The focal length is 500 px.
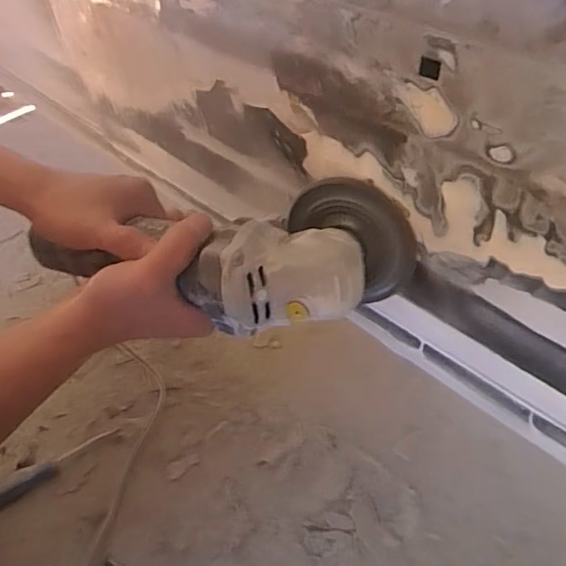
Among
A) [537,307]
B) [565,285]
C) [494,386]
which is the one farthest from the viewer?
[494,386]

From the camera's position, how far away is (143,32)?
417 millimetres

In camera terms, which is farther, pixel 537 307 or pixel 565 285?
pixel 537 307

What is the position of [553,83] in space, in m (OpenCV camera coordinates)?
(0.115, -0.085, 0.220)

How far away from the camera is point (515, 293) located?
30.5 centimetres

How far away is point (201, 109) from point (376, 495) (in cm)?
47.7

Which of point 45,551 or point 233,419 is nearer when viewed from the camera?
point 45,551

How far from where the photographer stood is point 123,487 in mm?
600

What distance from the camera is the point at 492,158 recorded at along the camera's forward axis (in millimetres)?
257

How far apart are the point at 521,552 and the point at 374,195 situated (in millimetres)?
475

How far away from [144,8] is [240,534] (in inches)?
20.88

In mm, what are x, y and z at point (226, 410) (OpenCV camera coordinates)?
(-78, 176, 688)

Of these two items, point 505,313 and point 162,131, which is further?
point 162,131

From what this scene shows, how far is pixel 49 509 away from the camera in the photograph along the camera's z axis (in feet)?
1.890

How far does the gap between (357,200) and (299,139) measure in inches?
2.47

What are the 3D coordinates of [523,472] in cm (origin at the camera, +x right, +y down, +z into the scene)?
(30.1, 23.7, 62.9)

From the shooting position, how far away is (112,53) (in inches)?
18.79

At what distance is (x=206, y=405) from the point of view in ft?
2.271

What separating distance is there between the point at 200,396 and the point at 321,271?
0.454 m

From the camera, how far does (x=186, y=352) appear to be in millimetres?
765

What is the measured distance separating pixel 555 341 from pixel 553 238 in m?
0.086

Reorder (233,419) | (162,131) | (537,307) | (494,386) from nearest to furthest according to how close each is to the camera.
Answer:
(537,307) → (494,386) → (162,131) → (233,419)

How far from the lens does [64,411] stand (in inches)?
26.67
